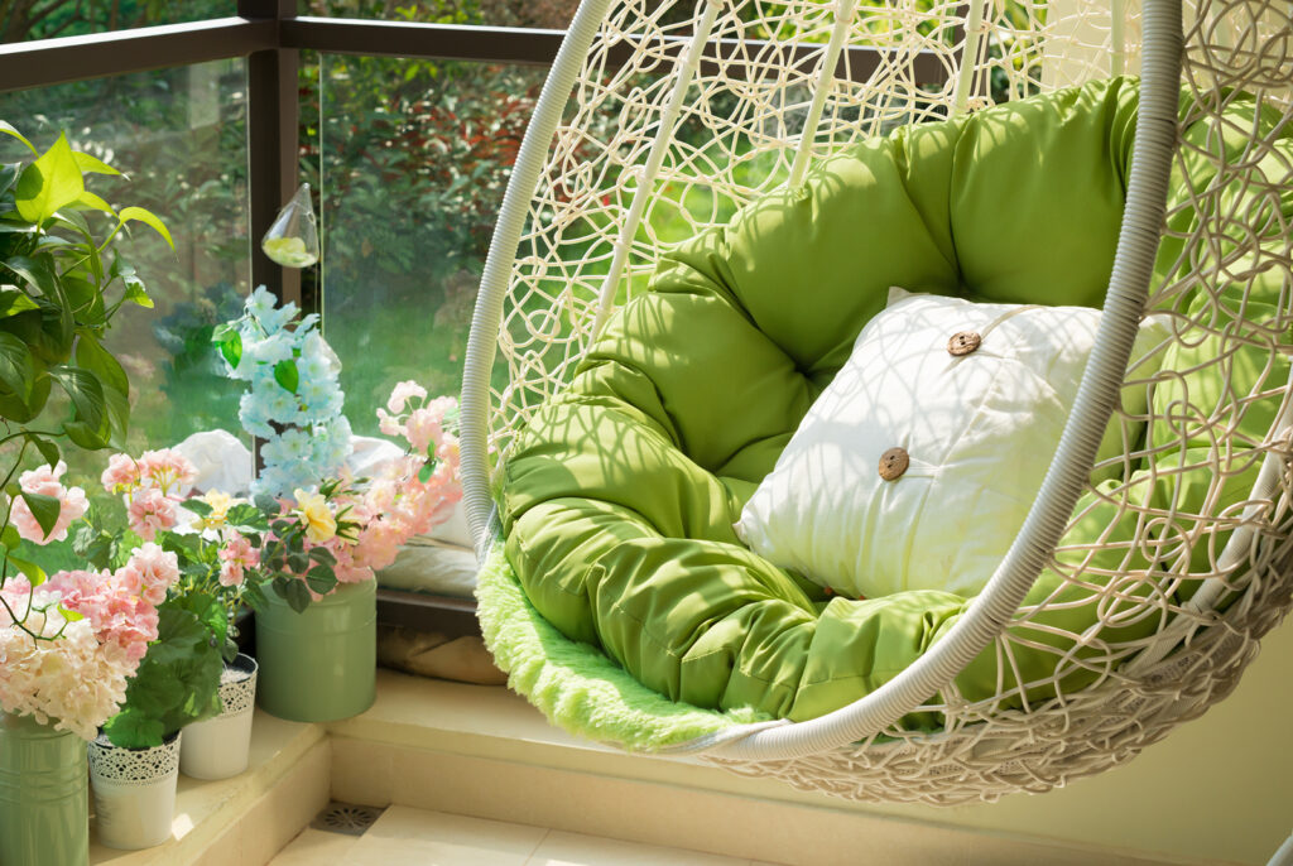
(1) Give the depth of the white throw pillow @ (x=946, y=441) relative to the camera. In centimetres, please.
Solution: The depth is 250 cm.
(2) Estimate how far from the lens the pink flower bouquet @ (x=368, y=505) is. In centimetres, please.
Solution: Looks like 314 cm.
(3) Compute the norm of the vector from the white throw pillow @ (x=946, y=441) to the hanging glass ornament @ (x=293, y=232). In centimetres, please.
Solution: The distance is about 118 cm.
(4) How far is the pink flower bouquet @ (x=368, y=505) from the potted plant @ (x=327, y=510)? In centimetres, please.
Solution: approx 12 cm
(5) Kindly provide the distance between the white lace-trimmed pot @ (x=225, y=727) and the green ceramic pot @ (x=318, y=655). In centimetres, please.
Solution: I get 22 cm.
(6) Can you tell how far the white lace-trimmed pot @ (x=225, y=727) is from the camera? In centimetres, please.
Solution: About 308 cm from the camera.
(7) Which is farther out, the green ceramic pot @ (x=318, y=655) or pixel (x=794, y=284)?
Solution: The green ceramic pot @ (x=318, y=655) is more distant.
